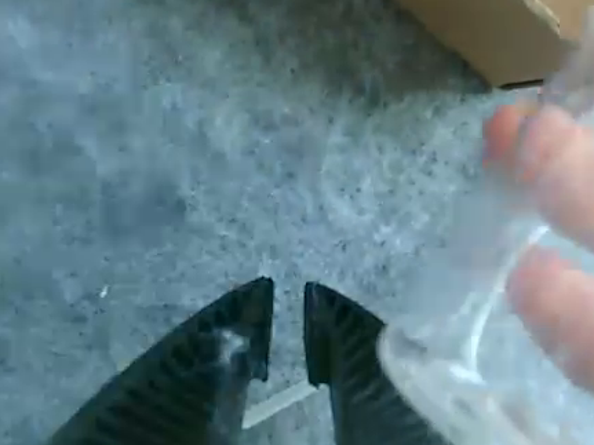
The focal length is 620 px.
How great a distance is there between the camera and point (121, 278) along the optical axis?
0.421 feet

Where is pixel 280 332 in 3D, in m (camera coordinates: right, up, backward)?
(-0.004, -0.024, -0.140)

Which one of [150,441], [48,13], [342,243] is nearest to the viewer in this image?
[150,441]

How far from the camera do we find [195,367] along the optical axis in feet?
0.337

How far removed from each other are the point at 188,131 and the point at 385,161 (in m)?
0.045

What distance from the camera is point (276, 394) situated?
141 mm

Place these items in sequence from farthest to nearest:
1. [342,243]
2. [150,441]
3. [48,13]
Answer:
[342,243] > [48,13] > [150,441]

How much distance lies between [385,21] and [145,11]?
0.176 feet

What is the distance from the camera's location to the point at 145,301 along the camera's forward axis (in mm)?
130

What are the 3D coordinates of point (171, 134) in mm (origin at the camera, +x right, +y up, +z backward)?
(-26, 18, -128)

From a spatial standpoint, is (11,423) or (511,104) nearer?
(11,423)

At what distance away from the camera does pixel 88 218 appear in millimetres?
125

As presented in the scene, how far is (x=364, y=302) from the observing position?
14.6 centimetres

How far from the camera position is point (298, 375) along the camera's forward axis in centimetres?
14.2

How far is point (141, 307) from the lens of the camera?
13.0 cm

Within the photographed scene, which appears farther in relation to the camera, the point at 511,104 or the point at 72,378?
the point at 511,104

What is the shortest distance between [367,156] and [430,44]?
1.26 inches

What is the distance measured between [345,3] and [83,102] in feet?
0.197

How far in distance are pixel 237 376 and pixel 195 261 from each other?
0.114ft

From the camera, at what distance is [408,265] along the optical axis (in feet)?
0.485

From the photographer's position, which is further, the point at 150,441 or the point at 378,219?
the point at 378,219

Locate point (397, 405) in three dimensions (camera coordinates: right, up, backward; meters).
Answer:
(0.015, -0.027, -0.093)

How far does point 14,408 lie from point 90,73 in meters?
0.066
